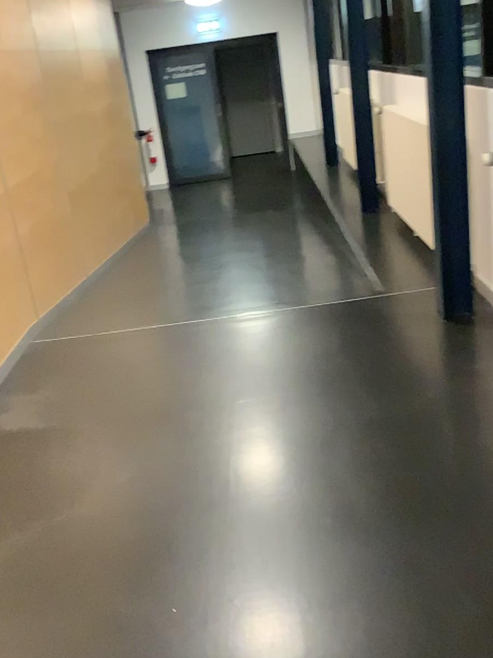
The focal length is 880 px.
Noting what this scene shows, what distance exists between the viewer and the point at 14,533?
2.91 metres

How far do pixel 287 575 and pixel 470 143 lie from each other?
2.65 m

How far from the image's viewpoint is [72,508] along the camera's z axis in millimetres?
3023

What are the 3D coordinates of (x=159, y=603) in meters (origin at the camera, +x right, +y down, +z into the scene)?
(-0.24, 0.76, 2.41)

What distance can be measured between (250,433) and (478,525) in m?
1.09

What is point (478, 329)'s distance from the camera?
424 cm

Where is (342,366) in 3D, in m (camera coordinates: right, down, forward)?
(0.43, 0.17, 3.96)

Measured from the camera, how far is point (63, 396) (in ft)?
13.4

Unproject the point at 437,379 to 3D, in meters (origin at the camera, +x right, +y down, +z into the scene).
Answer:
(0.80, 0.21, 3.68)

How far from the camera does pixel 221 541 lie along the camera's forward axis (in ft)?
8.78

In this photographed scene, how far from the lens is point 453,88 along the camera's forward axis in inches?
159

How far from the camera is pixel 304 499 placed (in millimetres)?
2844

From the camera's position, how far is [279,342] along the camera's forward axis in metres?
4.41

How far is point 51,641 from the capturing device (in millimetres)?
2310
